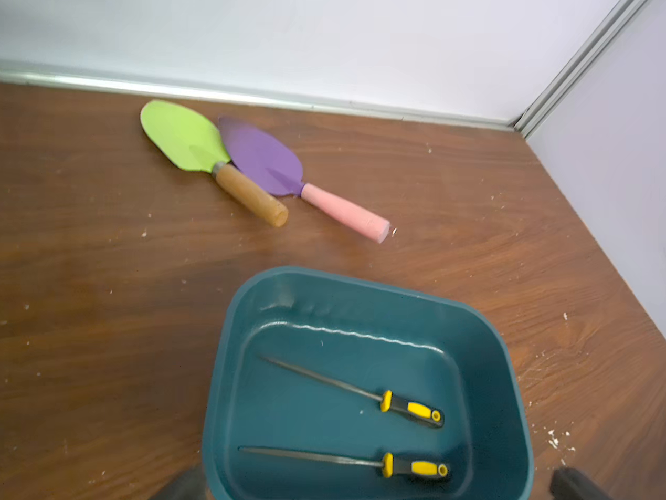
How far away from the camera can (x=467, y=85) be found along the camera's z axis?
612mm

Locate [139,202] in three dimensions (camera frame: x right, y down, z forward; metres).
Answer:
(-0.171, -0.038, 0.346)

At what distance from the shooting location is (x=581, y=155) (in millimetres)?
640

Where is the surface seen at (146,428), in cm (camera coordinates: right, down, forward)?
(-12.6, 11.5, 25.2)

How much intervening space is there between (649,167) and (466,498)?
60.7cm

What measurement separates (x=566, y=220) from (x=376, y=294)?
19.86 inches

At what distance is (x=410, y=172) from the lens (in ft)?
1.693

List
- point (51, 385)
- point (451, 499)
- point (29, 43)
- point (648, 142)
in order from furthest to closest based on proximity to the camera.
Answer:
point (648, 142), point (29, 43), point (451, 499), point (51, 385)

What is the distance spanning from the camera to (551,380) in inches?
15.51

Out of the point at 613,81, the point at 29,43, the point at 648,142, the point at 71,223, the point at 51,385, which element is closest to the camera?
the point at 51,385

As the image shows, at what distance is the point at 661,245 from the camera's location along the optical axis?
54.4cm

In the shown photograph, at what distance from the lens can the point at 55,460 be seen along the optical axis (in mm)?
230

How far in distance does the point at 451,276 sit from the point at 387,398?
0.188 m

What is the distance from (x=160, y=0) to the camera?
1.267ft

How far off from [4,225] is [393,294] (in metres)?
0.303

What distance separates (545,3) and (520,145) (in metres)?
0.234

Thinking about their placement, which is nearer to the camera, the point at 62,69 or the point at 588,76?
the point at 62,69

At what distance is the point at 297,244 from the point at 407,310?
0.132 metres

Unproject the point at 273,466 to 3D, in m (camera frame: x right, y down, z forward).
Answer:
(-0.043, 0.150, 0.258)

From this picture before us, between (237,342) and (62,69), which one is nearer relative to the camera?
(237,342)

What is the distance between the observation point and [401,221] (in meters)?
0.452

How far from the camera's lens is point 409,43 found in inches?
20.14

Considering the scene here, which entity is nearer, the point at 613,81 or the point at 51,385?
the point at 51,385
